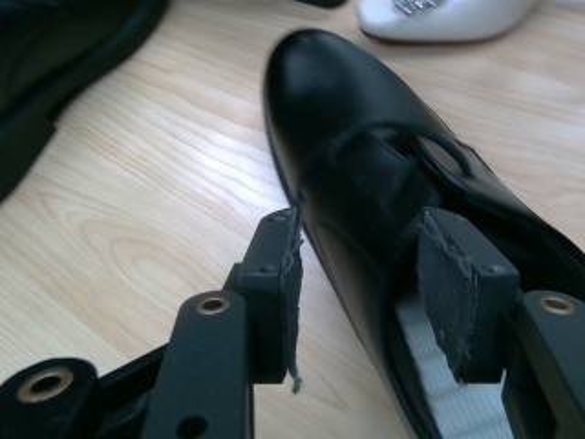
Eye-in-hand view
**Question:** Find the distance between point (101, 308) and the camera. Report lengths in m. Return JSON.
**Answer:** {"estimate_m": 0.247}

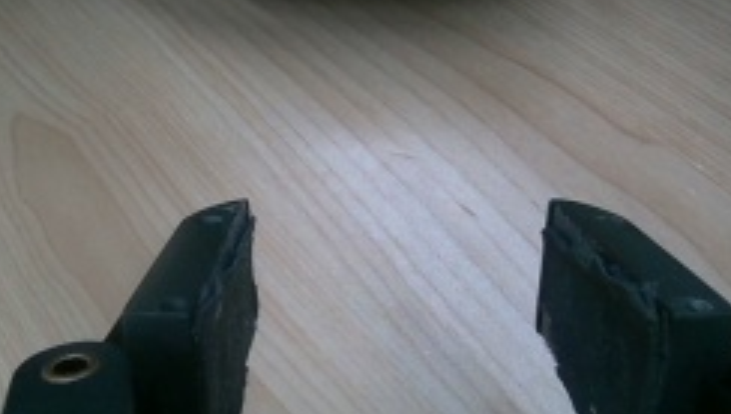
**Question:** Find the distance between point (154, 310) and the camera. Report lengths in m. Return JSON.
**Answer:** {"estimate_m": 0.069}

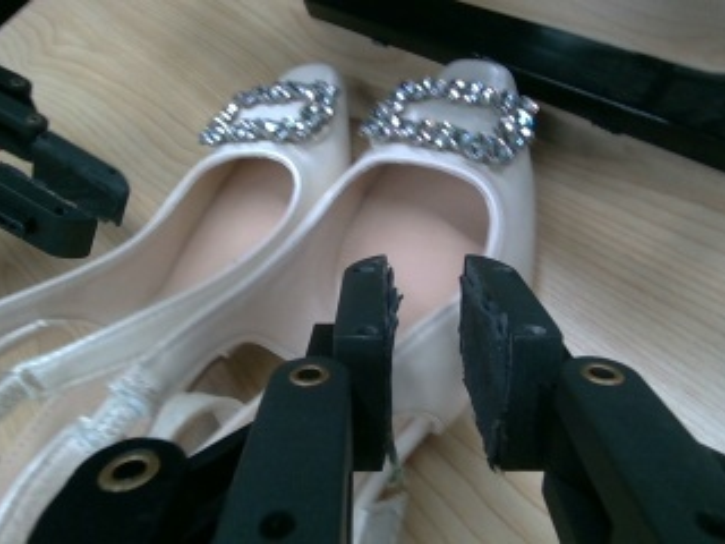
**Question:** Find the distance between point (640, 420) and the camera. Report lengths in m. Return JSON.
**Answer:** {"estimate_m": 0.060}

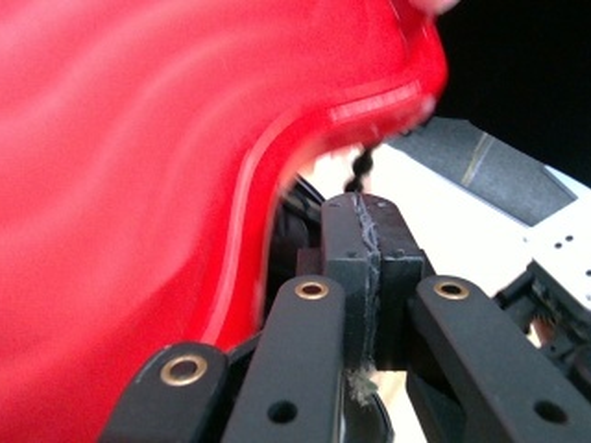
**Question:** Find the distance between point (229, 74) and the camera. Report lengths in m. Return JSON.
**Answer:** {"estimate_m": 0.152}

